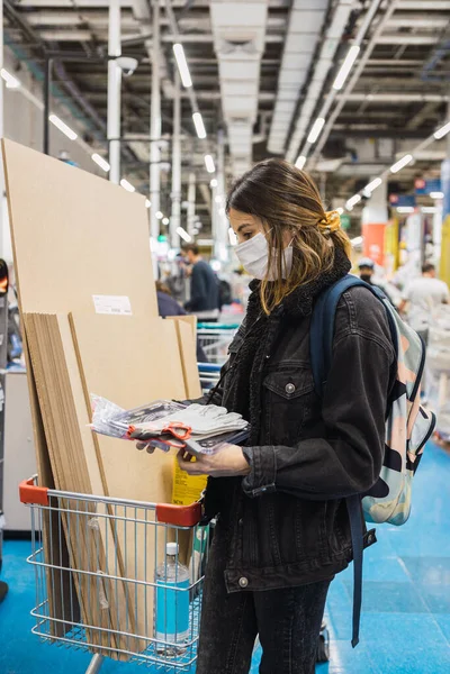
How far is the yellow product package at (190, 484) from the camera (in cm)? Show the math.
Opposite edges: (176, 461), (176, 504)
Physical size: about 14.1 cm
Size in the image = 504 - 461 = 43 px
Focal length: about 720 px
Distance from the camera = focal length * physical size / size in the image = 720 * 14.1 / 43 = 236.1 cm
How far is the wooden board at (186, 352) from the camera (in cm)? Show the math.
Opposite edges: (181, 315), (193, 398)
Physical size: about 34.3 cm
Size in the image = sqrt((193 - 181)^2 + (398 - 315)^2) = 84 px
Distance from the camera = focal length * physical size / size in the image = 720 * 34.3 / 84 = 294.0 cm
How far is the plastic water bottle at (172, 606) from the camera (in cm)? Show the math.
Opposite edges: (172, 542), (172, 657)
Physical size: about 31.4 cm
Size in the image = 657 - 542 = 115 px
Distance from the camera = focal length * physical size / size in the image = 720 * 31.4 / 115 = 196.6 cm
